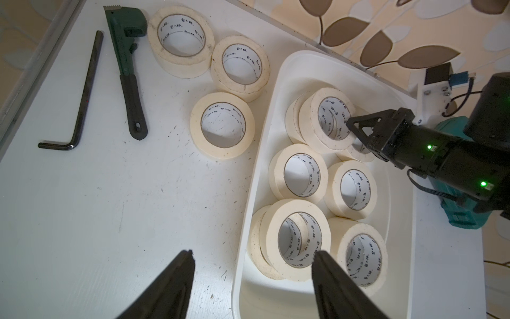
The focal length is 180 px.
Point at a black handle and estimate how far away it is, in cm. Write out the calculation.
Position in the image: (139, 131)
Edges: (126, 75), (140, 139)
Span in the image = √((140 − 126)² + (139 − 75)²) = 66 px
True span ≈ 10.7 cm
Depth = focal length × true span / span in the image = 180 × 10.7 / 66 = 29.2 cm
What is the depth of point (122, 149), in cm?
29.7
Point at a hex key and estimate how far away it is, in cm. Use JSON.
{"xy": [68, 146], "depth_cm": 27.2}
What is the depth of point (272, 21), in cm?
44.0
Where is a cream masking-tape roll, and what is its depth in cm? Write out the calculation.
Position in the image: (176, 60)
Edges: (152, 51), (212, 31)
Span in the image = √((212 − 152)² + (51 − 31)²) = 63 px
True span ≈ 11.2 cm
Depth = focal length × true span / span in the image = 180 × 11.2 / 63 = 32.0 cm
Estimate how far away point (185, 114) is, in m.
0.336
